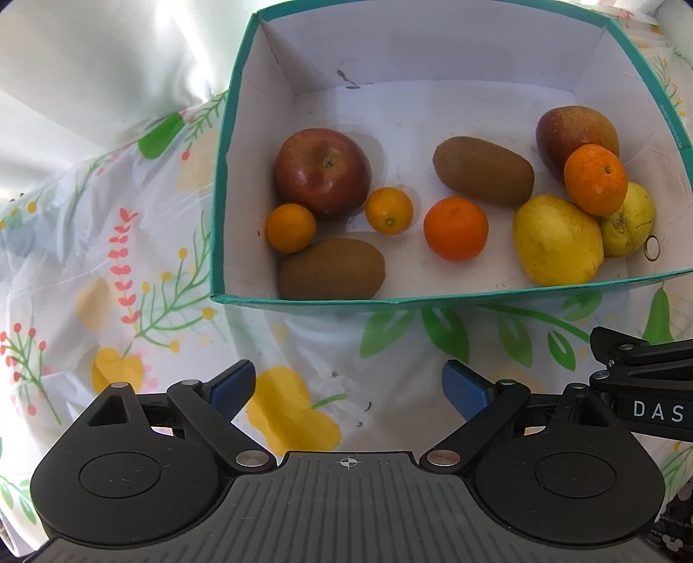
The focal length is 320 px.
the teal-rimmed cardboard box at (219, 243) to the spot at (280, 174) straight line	0.08 m
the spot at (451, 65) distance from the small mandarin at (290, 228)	0.20 m
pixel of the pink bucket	no pink bucket in this image
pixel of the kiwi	(331, 270)
